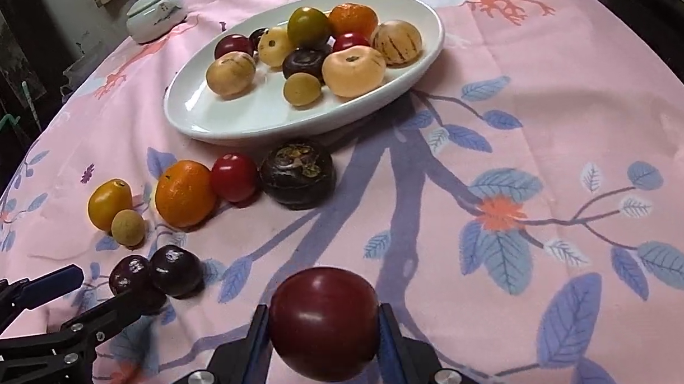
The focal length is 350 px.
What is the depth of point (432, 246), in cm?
16.6
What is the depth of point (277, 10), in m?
0.344
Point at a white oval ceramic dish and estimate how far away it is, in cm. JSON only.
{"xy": [230, 119], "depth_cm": 27.1}
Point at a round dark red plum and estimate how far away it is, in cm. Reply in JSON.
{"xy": [324, 323], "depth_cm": 10.2}
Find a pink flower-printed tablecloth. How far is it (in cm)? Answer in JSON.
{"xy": [583, 97], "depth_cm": 18.2}
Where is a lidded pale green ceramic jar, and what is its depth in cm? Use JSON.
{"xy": [156, 14], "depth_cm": 52.2}
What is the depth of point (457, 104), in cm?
21.5
